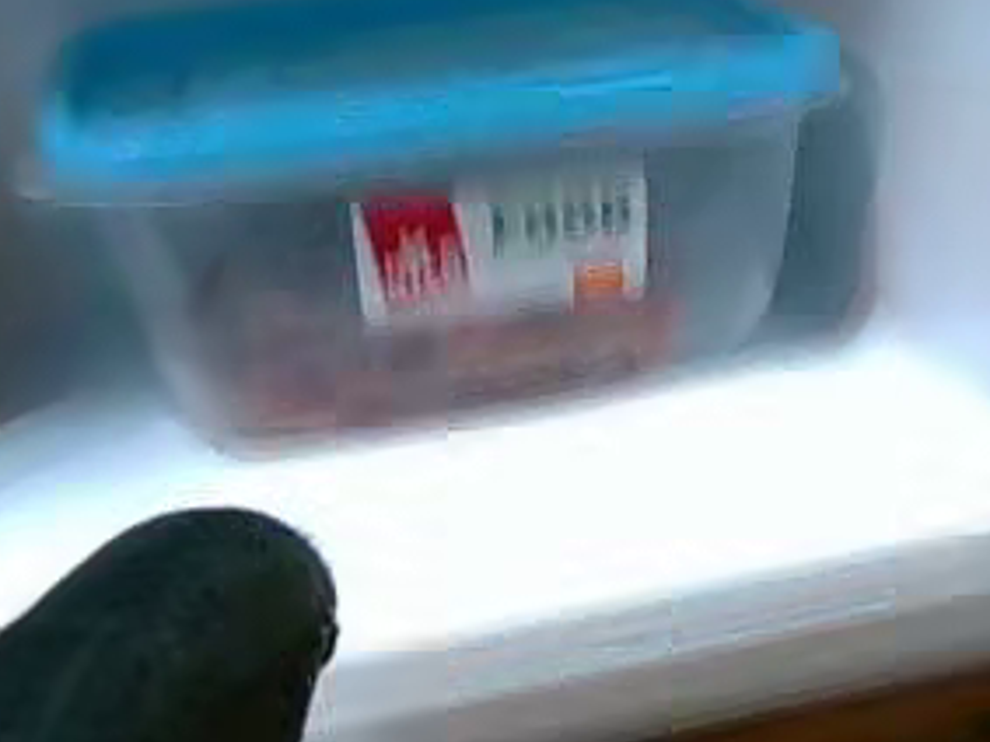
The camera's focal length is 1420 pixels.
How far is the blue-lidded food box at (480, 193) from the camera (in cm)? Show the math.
True span ≈ 14.6 cm
Endpoints: (117, 239), (790, 154)
Apparent span = √((790 - 117)² + (239 - 154)²) = 678 px
Depth = focal length × true span / apparent span = 1420 × 14.6 / 678 = 30.6 cm
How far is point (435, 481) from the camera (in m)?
0.301
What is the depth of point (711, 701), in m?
0.284
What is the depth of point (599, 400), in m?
0.325
